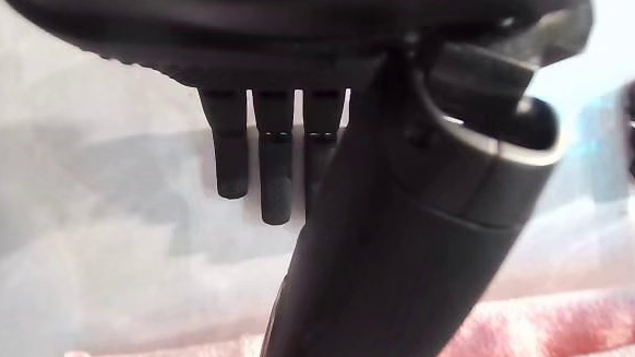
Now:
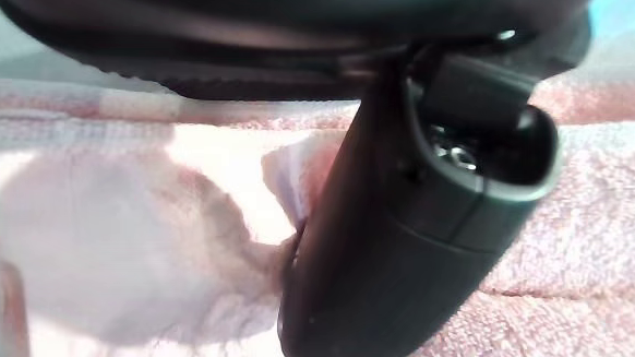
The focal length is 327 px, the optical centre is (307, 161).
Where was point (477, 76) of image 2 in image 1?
on the gripper
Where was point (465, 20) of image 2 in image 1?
on the gripper
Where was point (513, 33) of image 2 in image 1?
on the gripper
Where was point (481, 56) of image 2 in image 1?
on the gripper
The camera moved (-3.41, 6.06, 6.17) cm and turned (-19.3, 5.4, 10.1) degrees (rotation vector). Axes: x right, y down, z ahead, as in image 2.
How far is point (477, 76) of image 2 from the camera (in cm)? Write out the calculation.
In image 1: it moves with the camera, so can't triangulate
Estimated depth ≈ 6.6 cm
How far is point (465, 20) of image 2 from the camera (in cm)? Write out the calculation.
In image 1: it moves with the camera, so can't triangulate
Estimated depth ≈ 5.1 cm
